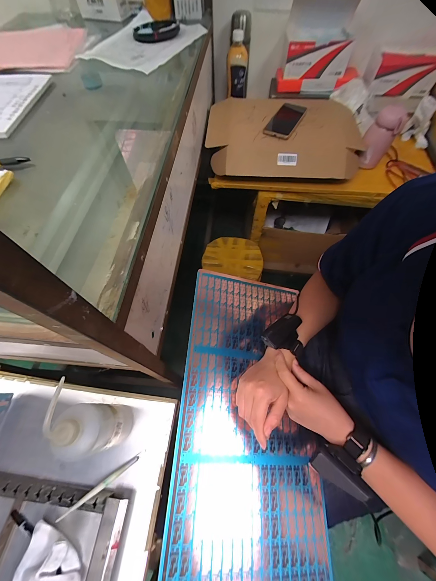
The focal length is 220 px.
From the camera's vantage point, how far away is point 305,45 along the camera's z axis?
659mm

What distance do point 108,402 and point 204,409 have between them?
23.1 centimetres

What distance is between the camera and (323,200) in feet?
2.275

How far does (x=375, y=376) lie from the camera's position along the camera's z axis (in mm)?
289

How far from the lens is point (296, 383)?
346 mm

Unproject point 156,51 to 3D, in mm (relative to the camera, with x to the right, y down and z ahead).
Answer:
(-152, -591, 556)

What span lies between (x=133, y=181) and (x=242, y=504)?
144.5 centimetres

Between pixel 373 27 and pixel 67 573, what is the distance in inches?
59.87

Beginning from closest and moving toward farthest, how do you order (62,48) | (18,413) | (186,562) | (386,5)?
(186,562), (18,413), (62,48), (386,5)

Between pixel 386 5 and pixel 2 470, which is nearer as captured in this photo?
pixel 2 470

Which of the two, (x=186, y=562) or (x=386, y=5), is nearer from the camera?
(x=186, y=562)

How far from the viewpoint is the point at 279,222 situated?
1073 mm

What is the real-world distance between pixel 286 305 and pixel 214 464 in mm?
325

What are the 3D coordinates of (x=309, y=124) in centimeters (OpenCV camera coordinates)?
(26.6, -48.2, 65.3)

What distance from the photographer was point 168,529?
11.66 inches

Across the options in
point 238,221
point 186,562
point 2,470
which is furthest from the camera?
point 238,221

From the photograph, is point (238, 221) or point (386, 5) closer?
point (386, 5)

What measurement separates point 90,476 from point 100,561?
0.114 metres

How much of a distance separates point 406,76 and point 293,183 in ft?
1.671

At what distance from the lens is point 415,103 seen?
740mm

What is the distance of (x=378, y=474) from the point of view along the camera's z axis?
0.311m

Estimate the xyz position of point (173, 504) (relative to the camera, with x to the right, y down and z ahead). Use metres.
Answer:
(-0.061, 0.291, 0.306)

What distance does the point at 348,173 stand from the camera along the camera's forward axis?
0.677 meters
